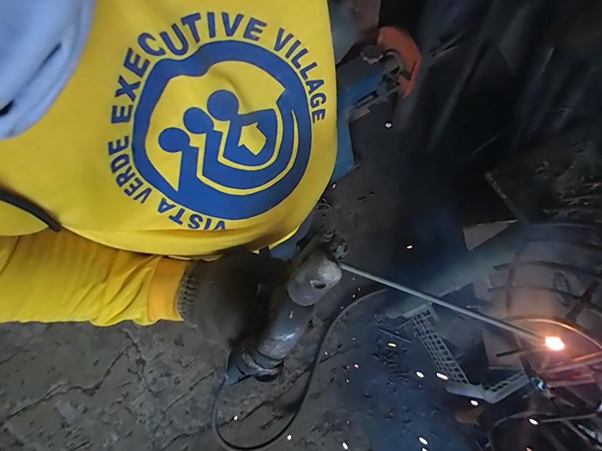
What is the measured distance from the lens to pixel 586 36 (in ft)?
2.94

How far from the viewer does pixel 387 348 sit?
3.611 feet

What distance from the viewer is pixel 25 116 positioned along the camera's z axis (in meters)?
0.12

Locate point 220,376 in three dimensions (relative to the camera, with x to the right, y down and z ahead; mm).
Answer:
(-267, 500, 1090)

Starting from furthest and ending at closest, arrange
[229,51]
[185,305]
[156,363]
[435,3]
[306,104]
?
[156,363], [435,3], [185,305], [306,104], [229,51]

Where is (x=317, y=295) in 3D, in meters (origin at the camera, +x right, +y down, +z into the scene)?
(0.011, 0.047, 0.221)

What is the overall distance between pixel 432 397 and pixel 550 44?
1.13 meters

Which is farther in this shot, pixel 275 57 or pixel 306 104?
pixel 306 104

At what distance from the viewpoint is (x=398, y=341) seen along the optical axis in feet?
3.62

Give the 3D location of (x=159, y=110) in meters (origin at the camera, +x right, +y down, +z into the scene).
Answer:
(-0.087, -0.071, 0.202)

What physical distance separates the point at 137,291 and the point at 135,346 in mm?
969

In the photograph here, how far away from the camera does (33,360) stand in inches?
43.87

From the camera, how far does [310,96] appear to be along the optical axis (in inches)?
10.32

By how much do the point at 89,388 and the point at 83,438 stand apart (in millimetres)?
141

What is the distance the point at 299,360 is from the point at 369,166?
82.3 centimetres

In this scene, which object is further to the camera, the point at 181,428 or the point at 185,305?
the point at 181,428

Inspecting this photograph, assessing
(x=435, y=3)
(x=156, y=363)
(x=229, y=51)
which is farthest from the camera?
(x=156, y=363)

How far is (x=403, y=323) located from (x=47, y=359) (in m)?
1.21

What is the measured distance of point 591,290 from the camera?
0.798 ft

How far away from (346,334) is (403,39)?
3.164 ft

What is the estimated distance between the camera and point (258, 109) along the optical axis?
23.7 centimetres

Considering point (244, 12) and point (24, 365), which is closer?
point (244, 12)

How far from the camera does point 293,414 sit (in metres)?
1.04
